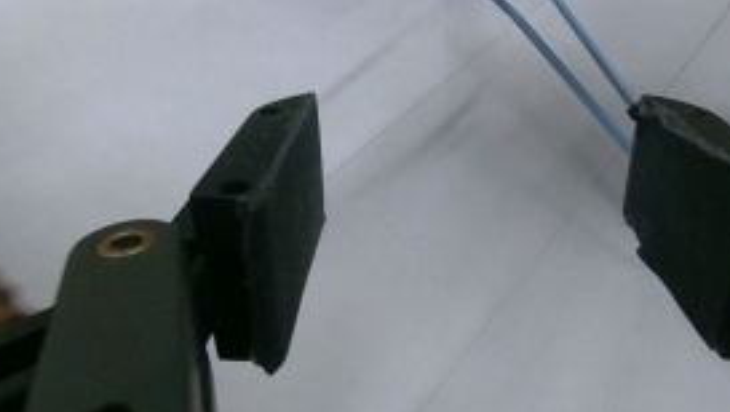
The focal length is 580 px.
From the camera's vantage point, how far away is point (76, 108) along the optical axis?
0.265 meters

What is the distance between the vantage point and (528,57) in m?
0.314

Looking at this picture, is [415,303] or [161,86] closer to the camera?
[415,303]

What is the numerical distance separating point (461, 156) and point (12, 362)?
21.9 cm

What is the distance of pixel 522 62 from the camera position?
0.311 metres

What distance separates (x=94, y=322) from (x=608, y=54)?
323 mm

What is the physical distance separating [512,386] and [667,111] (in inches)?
5.63

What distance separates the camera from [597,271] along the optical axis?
0.803 feet

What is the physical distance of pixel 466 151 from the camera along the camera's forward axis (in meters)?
0.274

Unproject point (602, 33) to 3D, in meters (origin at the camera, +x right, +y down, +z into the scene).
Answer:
(0.144, -0.104, 0.332)

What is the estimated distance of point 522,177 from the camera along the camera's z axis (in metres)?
0.269

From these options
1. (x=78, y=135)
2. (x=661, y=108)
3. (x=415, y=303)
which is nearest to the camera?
(x=661, y=108)

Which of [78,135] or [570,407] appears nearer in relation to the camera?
[570,407]

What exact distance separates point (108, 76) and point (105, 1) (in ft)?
0.170

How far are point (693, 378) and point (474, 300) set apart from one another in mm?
95

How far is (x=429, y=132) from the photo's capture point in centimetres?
27.8

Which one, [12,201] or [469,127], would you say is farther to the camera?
[469,127]

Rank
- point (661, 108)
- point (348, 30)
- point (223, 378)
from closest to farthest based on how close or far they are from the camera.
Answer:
point (661, 108), point (223, 378), point (348, 30)

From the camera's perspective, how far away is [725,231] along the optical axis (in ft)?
0.261

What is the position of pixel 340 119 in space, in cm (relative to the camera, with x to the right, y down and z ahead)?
(-1.0, -4.1, 27.7)

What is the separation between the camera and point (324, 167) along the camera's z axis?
261 millimetres

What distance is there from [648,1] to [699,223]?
12.92 inches

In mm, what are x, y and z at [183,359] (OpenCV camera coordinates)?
(-18, 15, 61)
